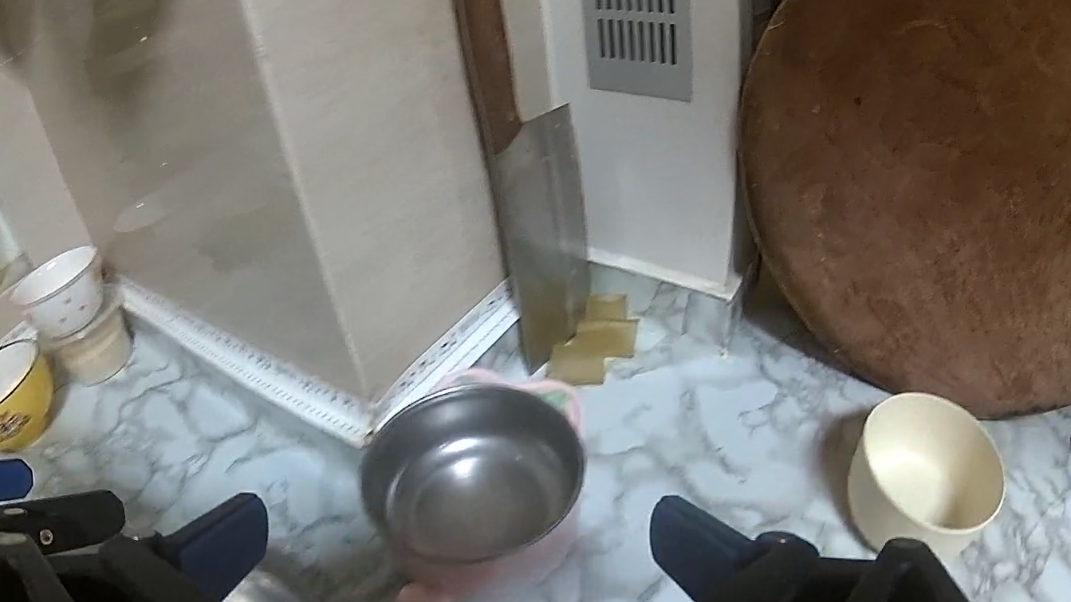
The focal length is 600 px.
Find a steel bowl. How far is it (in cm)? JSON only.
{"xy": [475, 471], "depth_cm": 37.0}
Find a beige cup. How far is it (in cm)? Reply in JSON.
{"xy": [927, 474], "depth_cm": 32.0}
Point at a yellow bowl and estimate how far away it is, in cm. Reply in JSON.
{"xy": [1, 403], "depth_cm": 44.1}
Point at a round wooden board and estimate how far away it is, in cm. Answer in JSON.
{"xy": [927, 104], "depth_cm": 24.6}
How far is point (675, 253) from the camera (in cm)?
44.7
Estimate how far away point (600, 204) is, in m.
0.46
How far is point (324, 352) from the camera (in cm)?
36.2
